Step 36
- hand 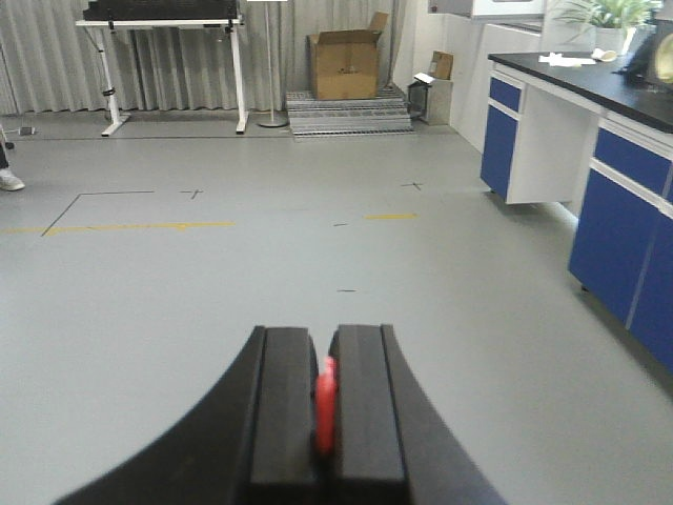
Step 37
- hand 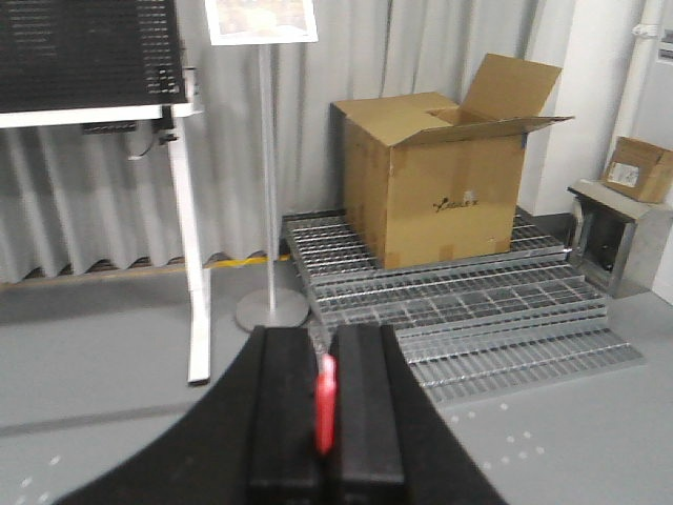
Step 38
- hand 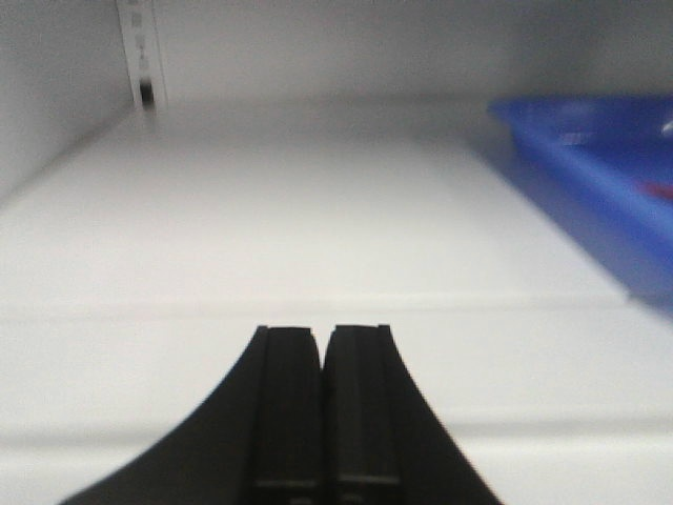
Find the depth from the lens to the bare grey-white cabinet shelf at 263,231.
Roughly 1 foot.
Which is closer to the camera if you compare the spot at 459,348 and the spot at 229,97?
I'd say the spot at 459,348.
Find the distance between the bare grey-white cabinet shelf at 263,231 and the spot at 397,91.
Straight line: 1 foot.
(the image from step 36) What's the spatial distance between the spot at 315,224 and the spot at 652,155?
It's about 5 feet.
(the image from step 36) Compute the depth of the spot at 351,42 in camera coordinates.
It's 13 feet away.
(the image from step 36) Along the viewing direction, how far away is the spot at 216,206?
Approximately 9 feet.
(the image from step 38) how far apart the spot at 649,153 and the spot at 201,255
1 foot or so.
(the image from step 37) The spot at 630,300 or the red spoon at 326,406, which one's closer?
The red spoon at 326,406, by the look of it.
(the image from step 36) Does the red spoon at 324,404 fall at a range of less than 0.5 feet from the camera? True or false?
true
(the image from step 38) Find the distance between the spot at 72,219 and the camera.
Approximately 1 foot.
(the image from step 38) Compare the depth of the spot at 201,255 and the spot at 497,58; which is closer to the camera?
The spot at 201,255 is nearer.
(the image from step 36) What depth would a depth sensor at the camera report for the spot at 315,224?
Maybe 8 feet.
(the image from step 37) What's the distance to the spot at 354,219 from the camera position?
Approximately 7 feet.
